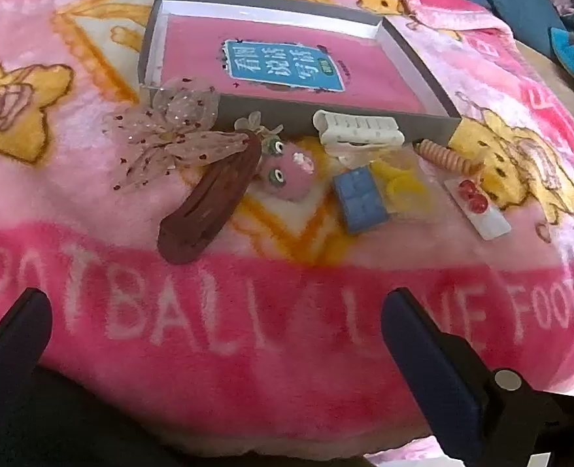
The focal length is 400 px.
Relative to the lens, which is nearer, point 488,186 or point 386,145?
point 386,145

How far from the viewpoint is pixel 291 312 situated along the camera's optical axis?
0.25 meters

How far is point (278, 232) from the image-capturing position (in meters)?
0.28

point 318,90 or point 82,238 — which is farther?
point 318,90

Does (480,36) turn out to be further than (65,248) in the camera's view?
Yes

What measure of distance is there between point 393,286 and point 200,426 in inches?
6.27

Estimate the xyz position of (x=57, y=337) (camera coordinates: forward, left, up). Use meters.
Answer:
(0.193, 0.124, -0.062)

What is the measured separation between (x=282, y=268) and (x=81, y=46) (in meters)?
0.32

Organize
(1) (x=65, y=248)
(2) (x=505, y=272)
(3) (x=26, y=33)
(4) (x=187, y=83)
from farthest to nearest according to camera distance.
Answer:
(3) (x=26, y=33) > (2) (x=505, y=272) > (4) (x=187, y=83) > (1) (x=65, y=248)

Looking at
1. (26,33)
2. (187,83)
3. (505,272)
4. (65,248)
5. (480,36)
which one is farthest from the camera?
(480,36)

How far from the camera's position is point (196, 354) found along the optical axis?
0.722 ft

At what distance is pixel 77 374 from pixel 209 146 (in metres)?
0.17

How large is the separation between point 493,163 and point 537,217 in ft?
0.26

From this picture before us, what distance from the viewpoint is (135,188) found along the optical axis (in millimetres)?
268

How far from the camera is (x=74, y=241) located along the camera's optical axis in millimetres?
221

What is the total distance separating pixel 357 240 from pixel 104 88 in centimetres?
26.1

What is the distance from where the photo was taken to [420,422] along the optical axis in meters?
0.26

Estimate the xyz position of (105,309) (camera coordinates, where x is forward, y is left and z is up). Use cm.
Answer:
(20.6, 9.9, -4.5)

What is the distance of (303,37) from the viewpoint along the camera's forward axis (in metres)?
0.46

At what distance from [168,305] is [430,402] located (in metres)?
0.18

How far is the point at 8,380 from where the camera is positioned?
72 mm

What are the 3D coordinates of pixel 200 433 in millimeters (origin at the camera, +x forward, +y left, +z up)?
(220, 47, -123)

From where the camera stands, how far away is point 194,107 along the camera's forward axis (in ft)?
0.91
